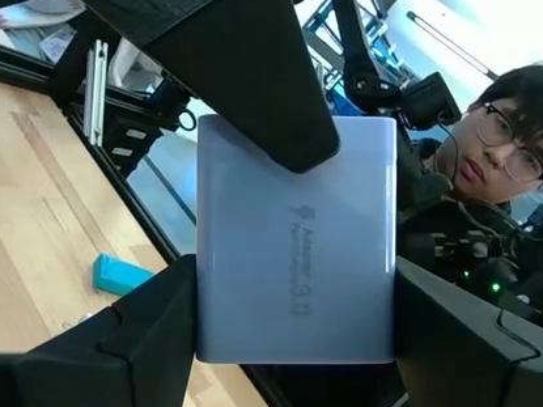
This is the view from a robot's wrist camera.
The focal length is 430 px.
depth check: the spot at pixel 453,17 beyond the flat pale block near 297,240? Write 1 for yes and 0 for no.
1

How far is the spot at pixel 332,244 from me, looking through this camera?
The estimated depth of the spot at pixel 332,244 from the camera is 3.8 inches.

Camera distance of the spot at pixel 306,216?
From the lens, the spot at pixel 306,216 is about 3.8 inches away.

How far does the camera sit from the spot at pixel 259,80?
The distance between the camera and the spot at pixel 259,80 comes out to 3.5 inches.

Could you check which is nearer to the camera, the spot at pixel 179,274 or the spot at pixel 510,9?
Between the spot at pixel 179,274 and the spot at pixel 510,9, the lens is nearest to the spot at pixel 179,274.

